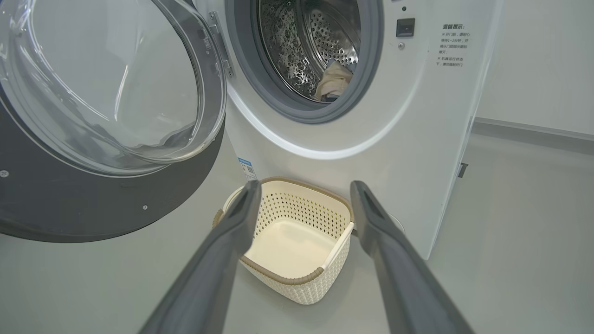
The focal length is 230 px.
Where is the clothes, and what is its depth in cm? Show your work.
Location: (333, 80)
Edges: (326, 98), (342, 66)
Apparent size = √((342 - 326)² + (98 - 66)²) = 36 px
Actual size ≈ 8.1 cm
Depth = focal length × actual size / apparent size = 230 × 8.1 / 36 = 51.8 cm
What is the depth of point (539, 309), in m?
0.402
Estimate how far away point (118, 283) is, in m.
0.585
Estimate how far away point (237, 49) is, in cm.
47.5
